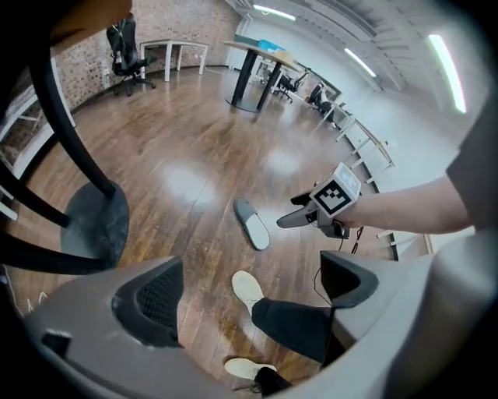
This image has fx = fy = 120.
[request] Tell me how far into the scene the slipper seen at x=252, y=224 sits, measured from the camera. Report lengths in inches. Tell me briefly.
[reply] The slipper seen at x=252, y=224 lies at roughly 25.9 inches from the camera.
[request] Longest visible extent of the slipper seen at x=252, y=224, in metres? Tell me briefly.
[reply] In real life, the slipper seen at x=252, y=224 is about 0.333 metres long.
